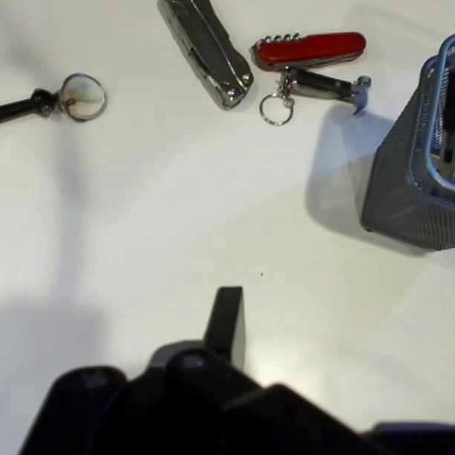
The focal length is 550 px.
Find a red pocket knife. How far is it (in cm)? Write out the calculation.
Location: (323, 49)
Opposite edges: (253, 54), (365, 46)
Span in pixels = sqrt((365 - 253)^2 + (54 - 46)^2) = 112 px
Actual span ≈ 9.2 cm
Depth = focal length * actual span / span in pixels = 550 * 9.2 / 112 = 45.2 cm
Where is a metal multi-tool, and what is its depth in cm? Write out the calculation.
Location: (220, 65)
Opposite edges: (185, 56), (225, 31)
Span in pixels = sqrt((225 - 185)^2 + (56 - 31)^2) = 47 px
Actual span ≈ 3.6 cm
Depth = focal length * actual span / span in pixels = 550 * 3.6 / 47 = 42.1 cm
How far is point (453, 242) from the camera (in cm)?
40.3
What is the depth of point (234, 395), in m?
0.098
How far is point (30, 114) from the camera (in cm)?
37.3
